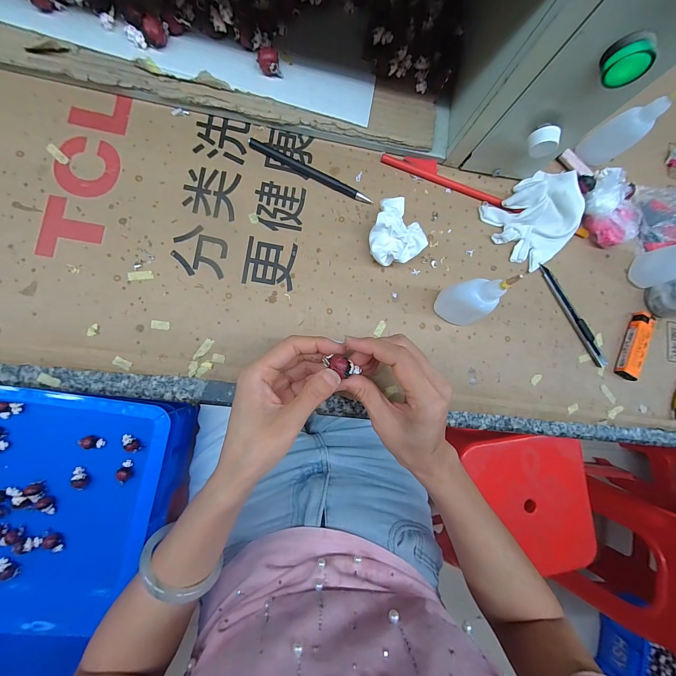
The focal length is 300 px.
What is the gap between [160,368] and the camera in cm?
28.0

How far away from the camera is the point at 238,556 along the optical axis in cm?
32.8

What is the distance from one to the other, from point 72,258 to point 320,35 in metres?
0.332

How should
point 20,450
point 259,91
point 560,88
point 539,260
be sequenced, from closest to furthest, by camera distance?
point 560,88 < point 259,91 < point 539,260 < point 20,450

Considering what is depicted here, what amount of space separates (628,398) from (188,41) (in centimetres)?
60.4

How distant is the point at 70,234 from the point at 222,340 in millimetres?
166

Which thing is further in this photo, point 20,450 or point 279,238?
point 20,450

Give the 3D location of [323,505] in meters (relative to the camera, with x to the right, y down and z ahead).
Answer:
(-0.016, 0.188, 0.341)

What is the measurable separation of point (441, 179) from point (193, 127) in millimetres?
267

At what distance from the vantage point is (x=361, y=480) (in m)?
0.398

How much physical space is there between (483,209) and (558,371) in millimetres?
202

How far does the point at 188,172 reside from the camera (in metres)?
0.299

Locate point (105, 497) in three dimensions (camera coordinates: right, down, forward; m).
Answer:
(-0.369, 0.254, 0.480)

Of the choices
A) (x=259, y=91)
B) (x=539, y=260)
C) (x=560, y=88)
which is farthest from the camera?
(x=539, y=260)

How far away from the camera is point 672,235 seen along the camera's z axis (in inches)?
14.78

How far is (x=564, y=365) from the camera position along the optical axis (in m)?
0.343

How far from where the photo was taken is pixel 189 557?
9.32 inches

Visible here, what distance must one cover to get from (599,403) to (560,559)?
497 mm

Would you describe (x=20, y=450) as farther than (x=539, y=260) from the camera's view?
Yes

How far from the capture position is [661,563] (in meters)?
0.758

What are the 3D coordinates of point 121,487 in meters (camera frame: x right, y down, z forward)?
(-0.346, 0.240, 0.485)

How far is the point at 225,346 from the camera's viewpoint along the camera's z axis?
28.9 centimetres

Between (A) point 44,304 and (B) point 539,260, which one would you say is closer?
(A) point 44,304
